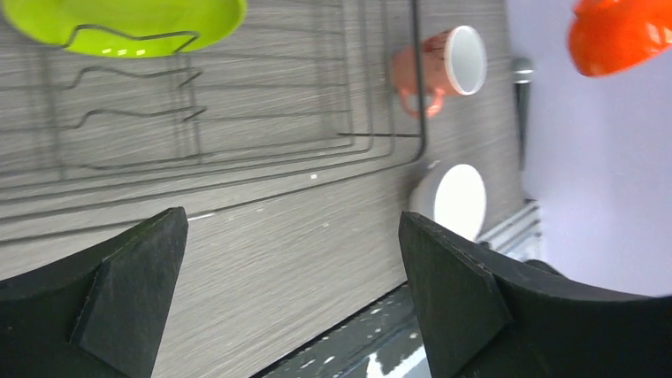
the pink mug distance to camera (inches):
17.4
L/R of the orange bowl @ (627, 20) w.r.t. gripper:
right
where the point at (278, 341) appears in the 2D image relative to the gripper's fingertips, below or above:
below
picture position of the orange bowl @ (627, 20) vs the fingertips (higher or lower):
higher
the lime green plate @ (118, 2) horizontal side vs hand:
left
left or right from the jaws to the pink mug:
right
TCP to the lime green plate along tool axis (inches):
6.3
